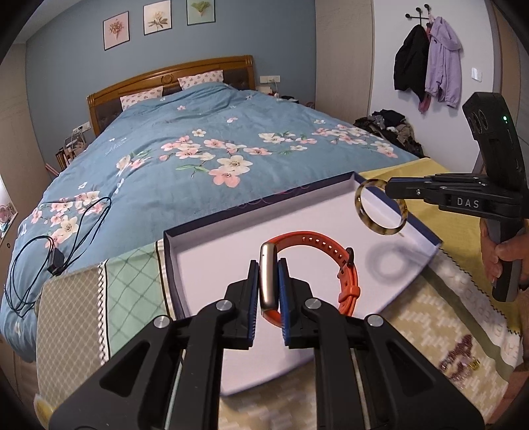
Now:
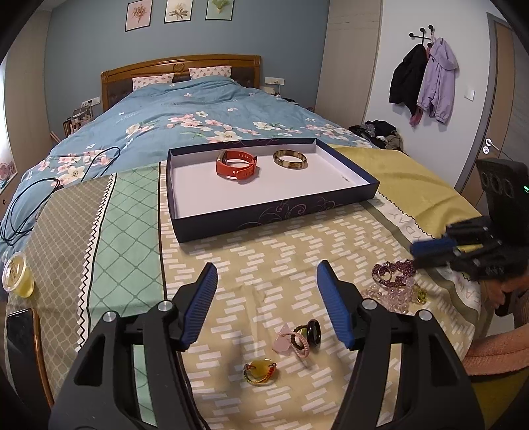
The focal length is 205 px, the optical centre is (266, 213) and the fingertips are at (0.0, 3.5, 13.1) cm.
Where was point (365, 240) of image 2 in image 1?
[432, 333]
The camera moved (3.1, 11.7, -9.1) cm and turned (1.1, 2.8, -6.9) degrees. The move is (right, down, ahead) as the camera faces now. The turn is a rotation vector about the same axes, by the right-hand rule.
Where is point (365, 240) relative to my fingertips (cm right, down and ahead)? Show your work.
In image 1: (432, 333)
Lens distortion: too large to triangulate
Depth by eye ~ 22.9 cm
Right of the camera ~ 12.2 cm
Down from the camera ~ 3.4 cm
Offset = (right, down, depth) - fingertips = (12.2, 3.4, 22.9) - (0.0, 3.5, 13.1) = (12.2, -0.1, 9.8) cm
If I closed now, would that point be between the fingertips? no
